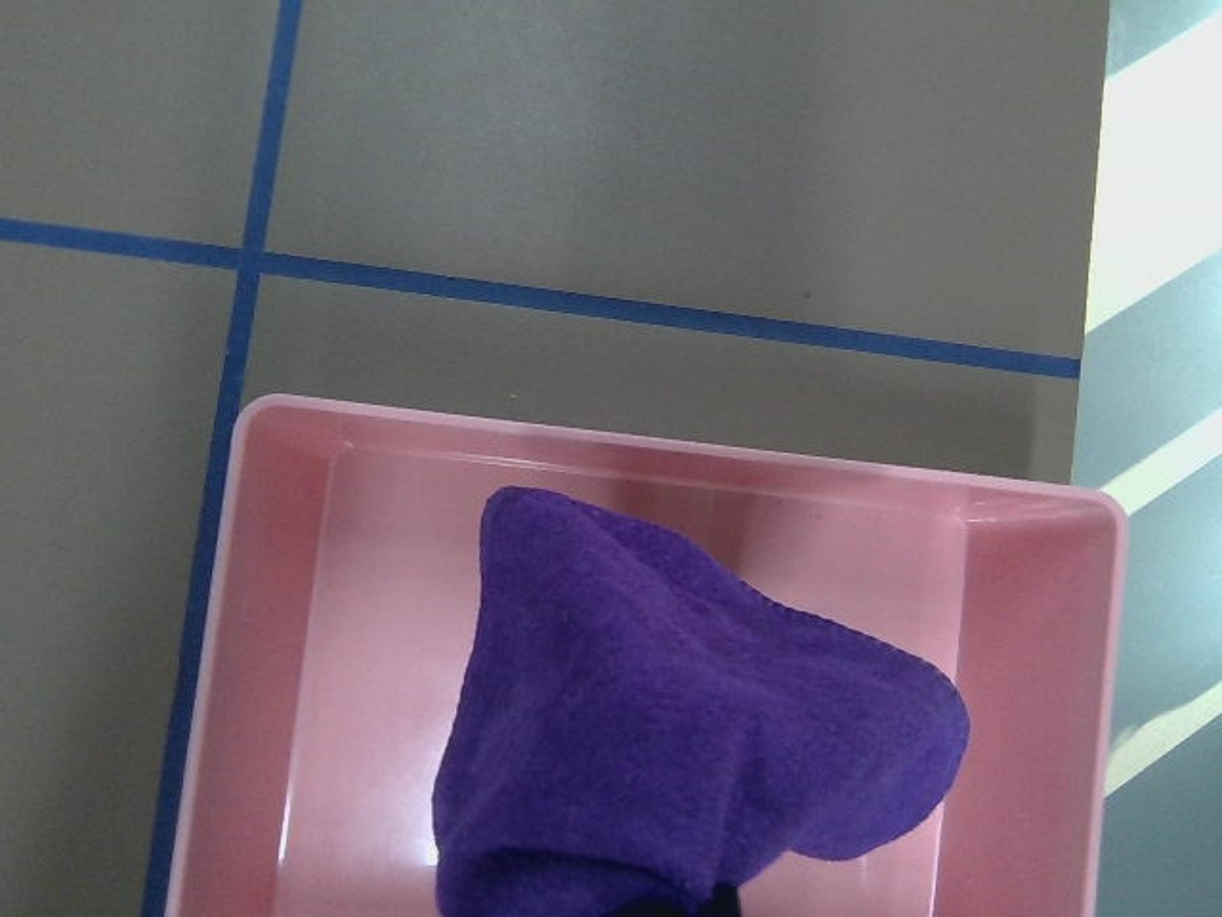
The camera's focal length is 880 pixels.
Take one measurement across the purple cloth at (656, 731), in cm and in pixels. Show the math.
Physical span ≈ 11.9 cm
Opposite edges: (461, 697), (952, 784)
Span in pixels = sqrt((952 - 461)^2 + (784 - 697)^2) = 499 px
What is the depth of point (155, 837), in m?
0.39
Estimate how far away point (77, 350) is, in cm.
40.1
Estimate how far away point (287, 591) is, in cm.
36.5
